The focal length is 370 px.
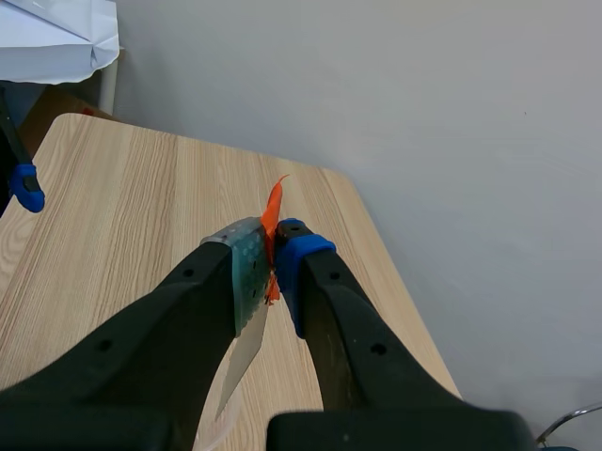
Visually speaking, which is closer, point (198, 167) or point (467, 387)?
point (198, 167)

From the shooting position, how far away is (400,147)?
2.737ft

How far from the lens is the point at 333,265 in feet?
0.31

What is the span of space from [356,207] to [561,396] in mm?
809

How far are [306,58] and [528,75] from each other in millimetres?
442

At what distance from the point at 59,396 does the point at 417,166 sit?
0.85m

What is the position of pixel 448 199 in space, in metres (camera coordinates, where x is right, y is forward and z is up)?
(0.326, 0.851, 0.055)

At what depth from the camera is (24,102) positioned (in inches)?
36.45

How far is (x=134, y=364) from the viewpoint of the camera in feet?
0.20

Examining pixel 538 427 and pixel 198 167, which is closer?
pixel 198 167

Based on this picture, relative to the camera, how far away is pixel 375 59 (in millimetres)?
760

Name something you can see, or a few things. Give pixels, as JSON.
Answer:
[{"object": "sheet", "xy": [246, 352]}]

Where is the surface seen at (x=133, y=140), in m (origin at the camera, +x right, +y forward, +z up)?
(-0.320, 0.672, 0.153)

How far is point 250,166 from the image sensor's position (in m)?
0.76

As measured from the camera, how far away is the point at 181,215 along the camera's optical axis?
577 mm

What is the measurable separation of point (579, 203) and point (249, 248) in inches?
33.89

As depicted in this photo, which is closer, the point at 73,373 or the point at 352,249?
the point at 73,373

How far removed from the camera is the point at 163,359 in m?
0.07
